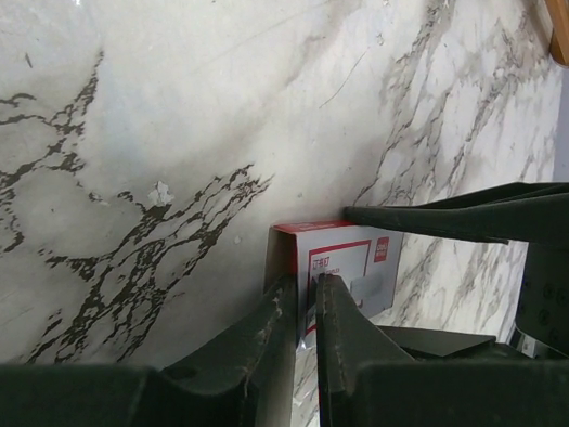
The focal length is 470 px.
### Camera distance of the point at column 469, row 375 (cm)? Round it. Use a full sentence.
The point at column 469, row 375 sits 3 cm from the camera.

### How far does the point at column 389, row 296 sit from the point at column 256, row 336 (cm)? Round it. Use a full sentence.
The distance from the point at column 256, row 336 to the point at column 389, row 296 is 12 cm.

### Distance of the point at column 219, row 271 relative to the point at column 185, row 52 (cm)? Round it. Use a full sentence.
Going straight from the point at column 185, row 52 to the point at column 219, row 271 covers 6 cm.

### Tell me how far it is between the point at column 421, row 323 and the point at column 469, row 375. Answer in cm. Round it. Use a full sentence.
In the real scene, the point at column 421, row 323 and the point at column 469, row 375 are separated by 25 cm, point to point.

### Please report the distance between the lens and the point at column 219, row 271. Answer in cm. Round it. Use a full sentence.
The z-distance from the camera to the point at column 219, row 271 is 13 cm.

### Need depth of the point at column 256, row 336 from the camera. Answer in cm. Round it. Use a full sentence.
The point at column 256, row 336 has a depth from the camera of 9 cm.

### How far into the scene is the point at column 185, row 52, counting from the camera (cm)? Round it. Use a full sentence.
The point at column 185, row 52 lies at roughly 11 cm from the camera.

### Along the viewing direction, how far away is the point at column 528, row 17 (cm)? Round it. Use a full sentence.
From the lens, the point at column 528, row 17 is about 36 cm away.

